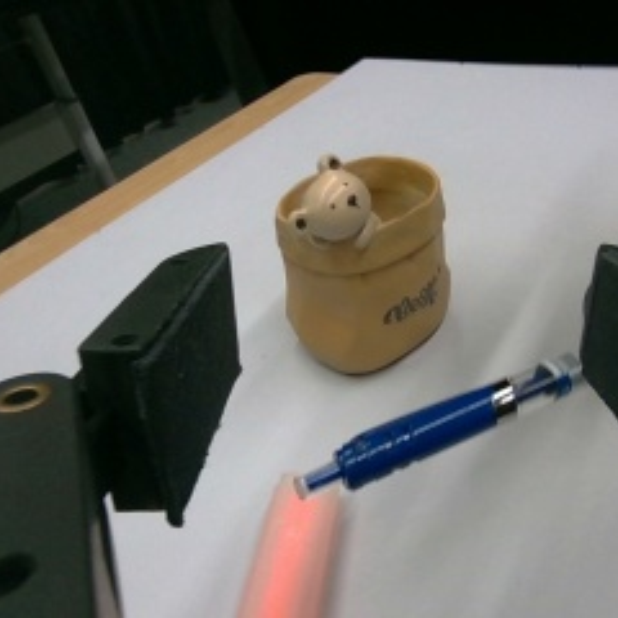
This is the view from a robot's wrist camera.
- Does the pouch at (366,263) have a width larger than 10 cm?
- No
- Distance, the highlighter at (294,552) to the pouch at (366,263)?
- 11.5 cm
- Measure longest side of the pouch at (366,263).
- 10.7 cm
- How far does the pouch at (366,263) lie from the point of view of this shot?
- 23.7 cm
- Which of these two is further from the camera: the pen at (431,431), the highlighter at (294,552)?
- The highlighter
